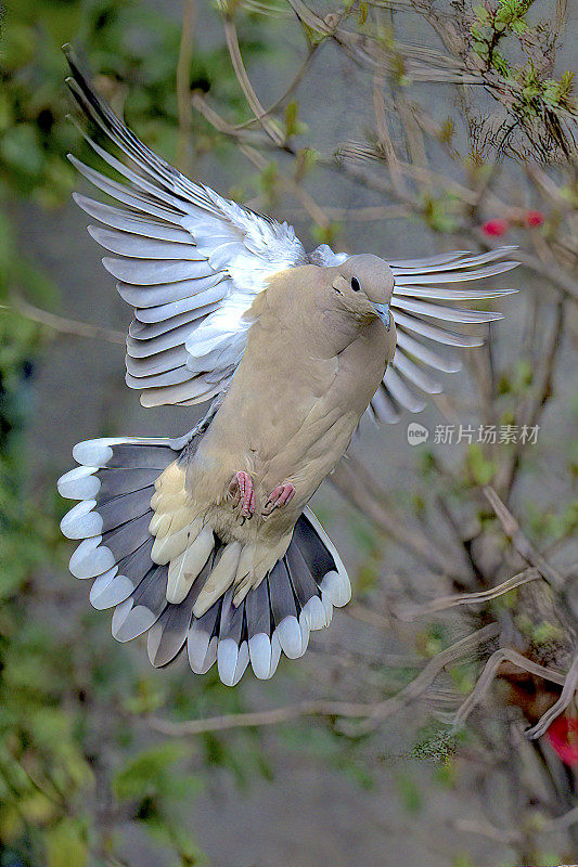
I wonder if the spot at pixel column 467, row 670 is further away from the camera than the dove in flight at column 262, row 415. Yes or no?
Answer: yes
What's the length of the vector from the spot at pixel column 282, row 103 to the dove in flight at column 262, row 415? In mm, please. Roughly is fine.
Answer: It's about 204 mm.
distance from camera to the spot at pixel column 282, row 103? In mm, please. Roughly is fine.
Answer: About 727 mm.
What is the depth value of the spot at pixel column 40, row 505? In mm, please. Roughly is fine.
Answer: 729 mm.
